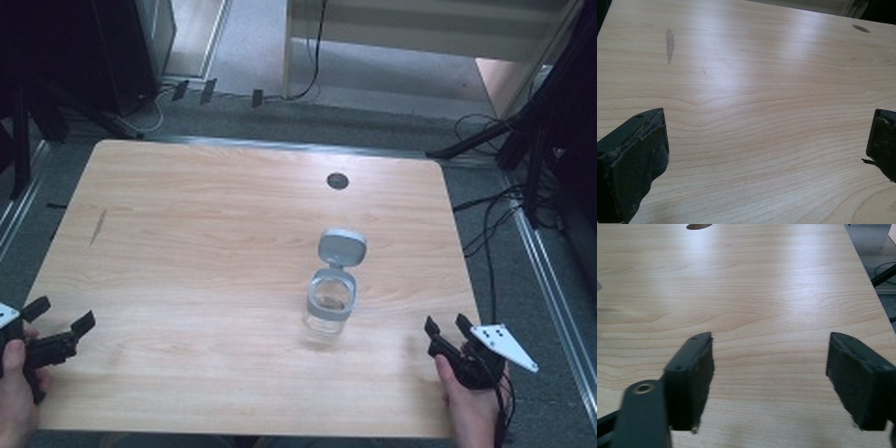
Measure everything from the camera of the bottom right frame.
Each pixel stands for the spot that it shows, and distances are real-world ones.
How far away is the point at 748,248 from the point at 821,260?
0.344 feet

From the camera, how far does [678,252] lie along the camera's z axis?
0.316 metres

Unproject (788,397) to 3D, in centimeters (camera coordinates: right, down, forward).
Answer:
(2.7, 4.0, 13.5)

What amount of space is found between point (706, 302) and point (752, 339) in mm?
73

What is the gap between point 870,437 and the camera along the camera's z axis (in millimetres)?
114

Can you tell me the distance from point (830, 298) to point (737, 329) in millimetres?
96

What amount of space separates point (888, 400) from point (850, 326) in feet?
0.387

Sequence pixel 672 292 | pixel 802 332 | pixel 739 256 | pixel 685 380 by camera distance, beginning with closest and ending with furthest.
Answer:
pixel 685 380, pixel 802 332, pixel 672 292, pixel 739 256

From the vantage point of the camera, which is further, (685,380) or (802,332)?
(802,332)

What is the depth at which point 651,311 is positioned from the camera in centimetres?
21.8

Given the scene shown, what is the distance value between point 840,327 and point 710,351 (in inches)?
4.98

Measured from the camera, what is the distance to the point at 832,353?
0.301ft

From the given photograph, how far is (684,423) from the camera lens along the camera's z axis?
0.072 meters

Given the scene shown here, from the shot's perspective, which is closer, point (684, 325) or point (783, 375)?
point (783, 375)

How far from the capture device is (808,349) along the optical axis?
161mm

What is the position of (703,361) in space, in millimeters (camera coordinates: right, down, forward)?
(-16, 10, 81)

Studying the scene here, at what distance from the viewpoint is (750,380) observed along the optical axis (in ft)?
0.483

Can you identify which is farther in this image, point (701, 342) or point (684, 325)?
point (684, 325)

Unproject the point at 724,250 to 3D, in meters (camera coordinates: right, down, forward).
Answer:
(-0.032, -0.122, 0.304)

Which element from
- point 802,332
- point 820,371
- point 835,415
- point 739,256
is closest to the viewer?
point 835,415

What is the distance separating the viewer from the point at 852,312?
18.7cm

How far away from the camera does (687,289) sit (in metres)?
0.240
